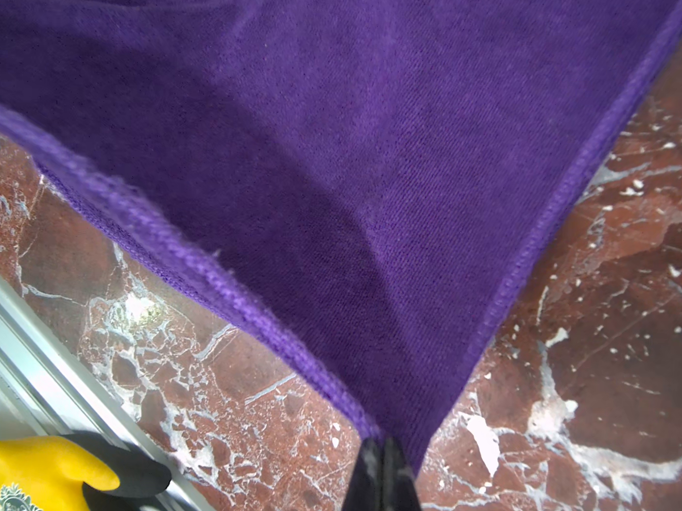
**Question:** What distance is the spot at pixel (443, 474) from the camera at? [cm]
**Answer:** 15.7 cm

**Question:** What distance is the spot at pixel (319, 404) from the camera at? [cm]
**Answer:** 18.1 cm

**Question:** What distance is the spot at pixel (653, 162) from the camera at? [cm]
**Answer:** 11.7 cm

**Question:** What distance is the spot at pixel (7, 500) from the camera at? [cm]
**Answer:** 23.9 cm

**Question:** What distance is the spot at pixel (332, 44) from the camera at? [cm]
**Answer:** 14.6 cm

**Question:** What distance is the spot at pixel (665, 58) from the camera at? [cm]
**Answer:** 11.4 cm

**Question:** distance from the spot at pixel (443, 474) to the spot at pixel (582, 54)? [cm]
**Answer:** 18.6 cm

